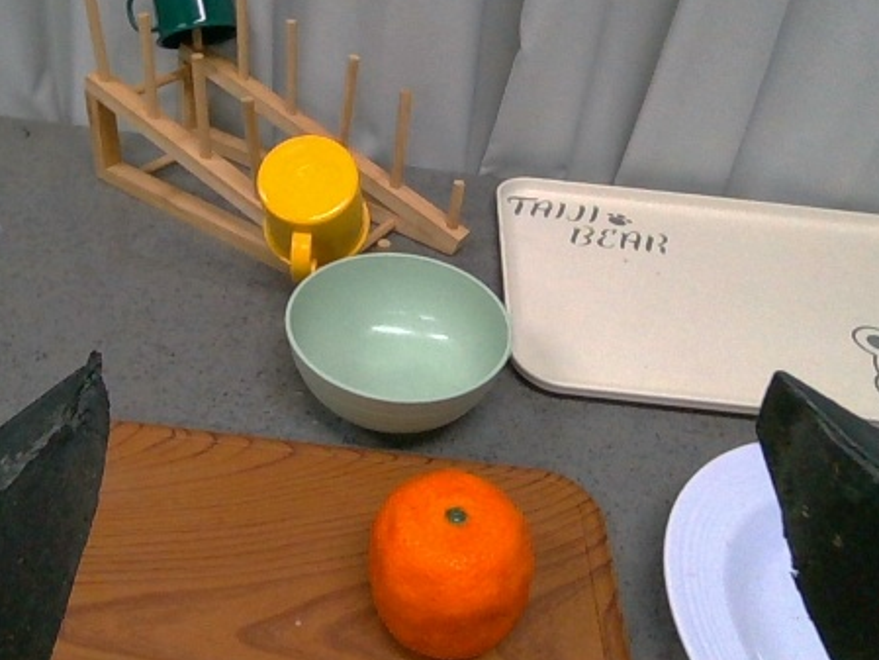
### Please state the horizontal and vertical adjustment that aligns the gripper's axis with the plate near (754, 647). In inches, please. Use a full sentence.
The alignment correction needed for the plate near (754, 647) in gripper coordinates is 6.8 in to the right and 10.5 in down.

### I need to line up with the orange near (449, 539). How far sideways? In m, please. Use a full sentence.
Lining my fingers up with the orange near (449, 539) takes a sideways move of 0.029 m to the right.

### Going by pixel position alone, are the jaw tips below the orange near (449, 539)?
No.

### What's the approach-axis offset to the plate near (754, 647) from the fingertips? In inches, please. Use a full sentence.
Measured along the approach axis, the fingertips are short of the plate near (754, 647) by 5.4 in.

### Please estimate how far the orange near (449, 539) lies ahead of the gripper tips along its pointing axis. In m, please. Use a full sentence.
The forward offset of the orange near (449, 539) from the gripper's fingertips along the tool axis is 0.141 m.

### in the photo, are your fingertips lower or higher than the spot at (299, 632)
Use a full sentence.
The fingertips are higher in the photo.

